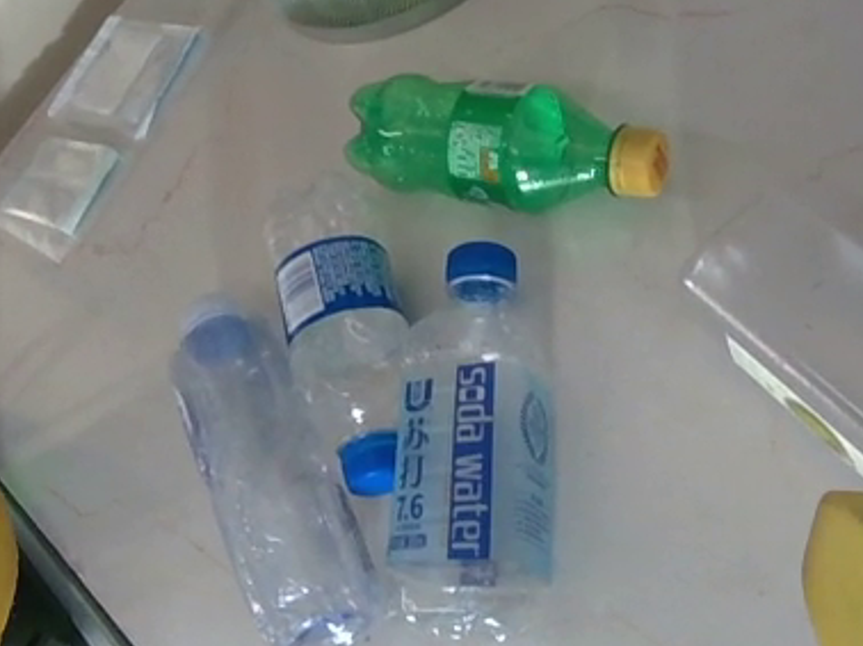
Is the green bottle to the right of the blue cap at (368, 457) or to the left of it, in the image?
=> right
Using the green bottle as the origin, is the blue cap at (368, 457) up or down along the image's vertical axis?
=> down
